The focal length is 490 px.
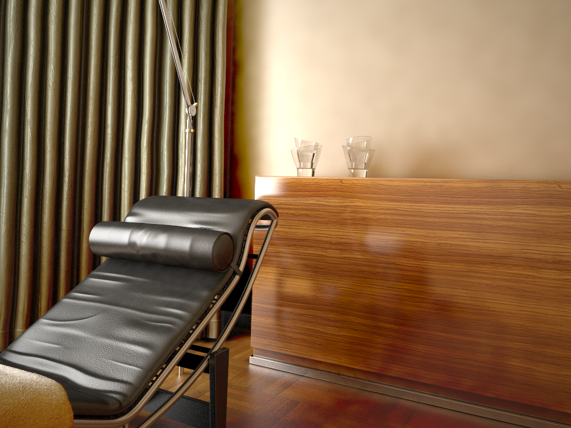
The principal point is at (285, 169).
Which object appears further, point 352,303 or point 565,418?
point 352,303

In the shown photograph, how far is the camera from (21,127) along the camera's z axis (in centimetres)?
250

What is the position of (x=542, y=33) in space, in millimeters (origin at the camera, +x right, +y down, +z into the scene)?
(1148, -611, 2202)

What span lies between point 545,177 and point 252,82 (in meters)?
1.63

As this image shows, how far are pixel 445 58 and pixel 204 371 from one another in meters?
1.78

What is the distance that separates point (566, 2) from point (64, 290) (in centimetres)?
274

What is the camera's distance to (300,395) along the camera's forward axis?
2003 mm

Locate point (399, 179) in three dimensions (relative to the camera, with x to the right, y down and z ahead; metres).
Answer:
(0.47, 0.04, 2.03)

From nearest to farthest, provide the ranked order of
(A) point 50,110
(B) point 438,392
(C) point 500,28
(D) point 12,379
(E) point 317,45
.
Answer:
(D) point 12,379, (B) point 438,392, (C) point 500,28, (A) point 50,110, (E) point 317,45

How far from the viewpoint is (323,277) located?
2.17 meters

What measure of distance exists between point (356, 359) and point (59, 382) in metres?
1.23

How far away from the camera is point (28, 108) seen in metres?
2.45

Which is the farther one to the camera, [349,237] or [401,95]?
[401,95]

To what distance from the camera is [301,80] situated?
2763 millimetres

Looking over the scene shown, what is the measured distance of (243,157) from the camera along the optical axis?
2924mm

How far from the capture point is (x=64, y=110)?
259 centimetres

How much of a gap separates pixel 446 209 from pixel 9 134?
6.78 feet

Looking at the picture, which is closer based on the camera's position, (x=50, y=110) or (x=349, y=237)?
(x=349, y=237)

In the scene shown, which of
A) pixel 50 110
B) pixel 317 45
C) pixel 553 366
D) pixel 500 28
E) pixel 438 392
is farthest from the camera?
pixel 317 45

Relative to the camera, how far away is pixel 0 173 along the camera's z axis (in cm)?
242

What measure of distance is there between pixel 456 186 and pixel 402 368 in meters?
0.77

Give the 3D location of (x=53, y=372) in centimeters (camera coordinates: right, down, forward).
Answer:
(-64, 56, 137)

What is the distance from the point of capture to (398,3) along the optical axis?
8.25 ft
